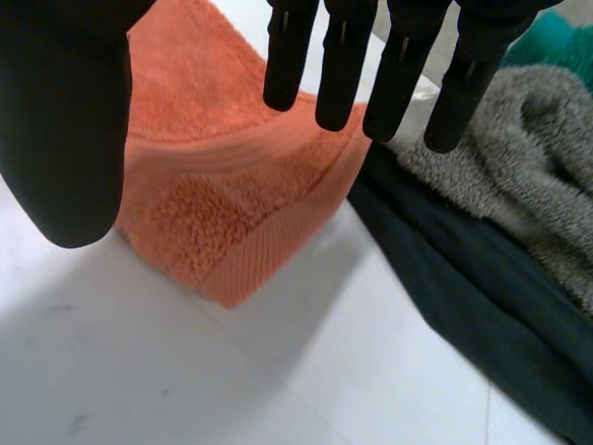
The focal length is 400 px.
Between the surface at x=265, y=296 and the surface at x=505, y=264, which is at greater depth?

surface at x=505, y=264

How far off is the grey towel located at x=528, y=172 from whoever took this picture, in mm? Leave out the unit.

183

Can you measure the surface at x=465, y=415 to the grey towel located at x=528, y=172, in mm? Leave out the unit.

115

What's the distance from my viewpoint to the surface at x=356, y=201, in mm? Leave out the unit.

240

What is the distance between the camera and the surface at x=486, y=152, in mm? Leave out the unit.

188

depth from camera for the surface at x=592, y=215
Give it in mm. Leave out the unit.

177

depth of the surface at x=311, y=269
Give it in mm. Leave out the unit.

192

The surface at x=465, y=415 is less than 300 mm from camera, true?

Yes.

